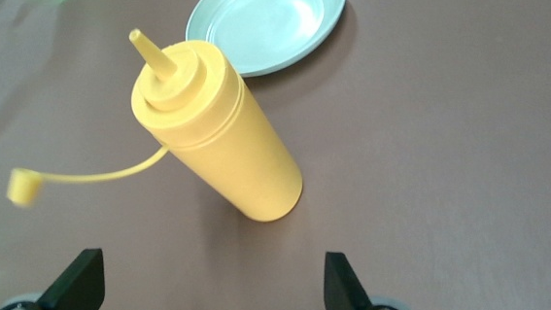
required vertical end effector shift to the yellow squeeze bottle @ (193, 102), wrist frame: up: 2.6 inches
up-down alignment to the mint-green plate @ (269, 13), tool frame: up: 6.3 inches
required lateral move for the yellow squeeze bottle @ (193, 102): left
the mint-green plate @ (269, 13) side relative to gripper (left/right): right
the yellow squeeze bottle @ (193, 102) approach depth from the jaw tips: 1.6 inches
